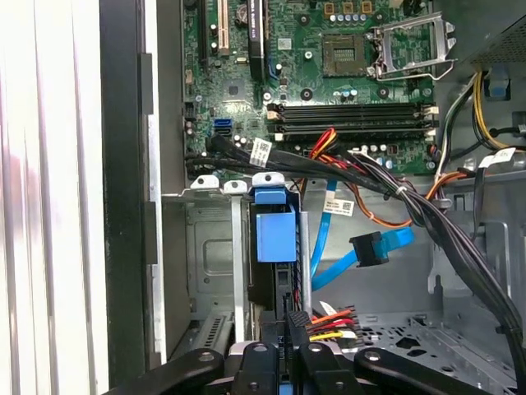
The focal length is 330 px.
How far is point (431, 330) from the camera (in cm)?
30.7
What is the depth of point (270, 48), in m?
0.32
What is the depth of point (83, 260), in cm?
33.6
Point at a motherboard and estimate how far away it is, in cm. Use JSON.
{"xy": [280, 70], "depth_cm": 31.6}
